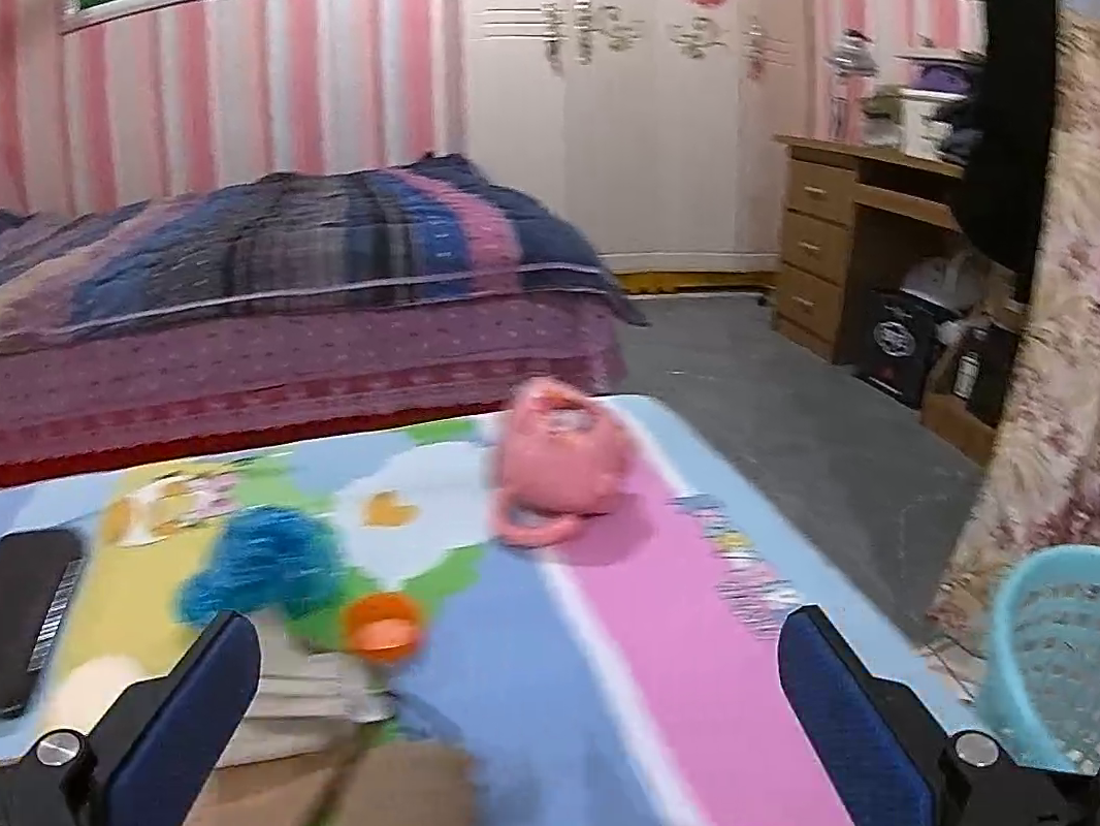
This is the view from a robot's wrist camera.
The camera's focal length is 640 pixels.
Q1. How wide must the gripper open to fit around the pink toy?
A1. 8.2 centimetres

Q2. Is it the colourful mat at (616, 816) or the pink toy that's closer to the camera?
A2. the colourful mat

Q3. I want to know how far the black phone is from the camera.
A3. 27.4 centimetres

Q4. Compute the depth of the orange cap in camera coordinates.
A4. 31.4 centimetres

